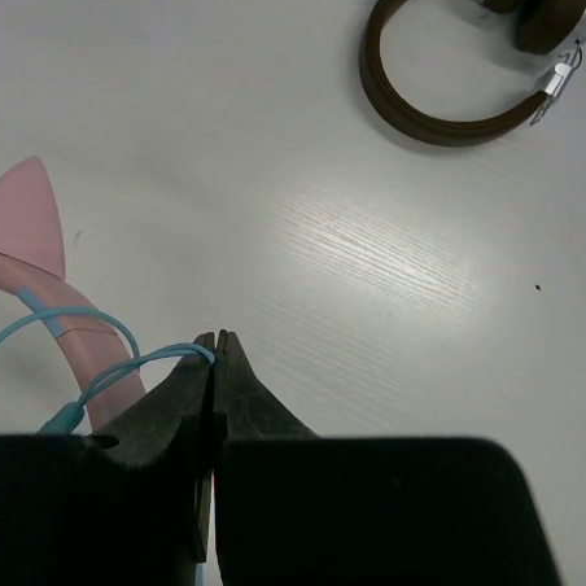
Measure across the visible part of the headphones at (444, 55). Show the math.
Actual size ~ 16.4 cm
Edges: (361, 55), (581, 55)
Size in pixels = 581 - 361 = 220 px
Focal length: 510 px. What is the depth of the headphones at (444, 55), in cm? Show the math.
Distance from the camera = focal length * actual size / size in pixels = 510 * 16.4 / 220 = 38.0 cm
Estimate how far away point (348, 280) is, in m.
0.399
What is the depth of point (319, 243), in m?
0.402
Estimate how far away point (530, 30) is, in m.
0.390
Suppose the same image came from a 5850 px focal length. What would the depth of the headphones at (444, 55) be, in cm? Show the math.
Distance from the camera = focal length * actual size / size in pixels = 5850 * 16.4 / 220 = 436.1 cm
